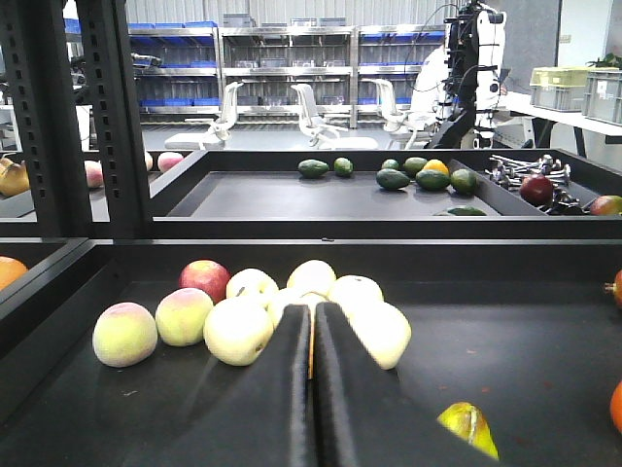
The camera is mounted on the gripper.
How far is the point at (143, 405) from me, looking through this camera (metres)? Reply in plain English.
The point at (143, 405) sits about 0.54 m away.
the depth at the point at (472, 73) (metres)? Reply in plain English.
It's 2.31 m away.
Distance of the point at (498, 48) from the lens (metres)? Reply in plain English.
Depth: 2.19 m.
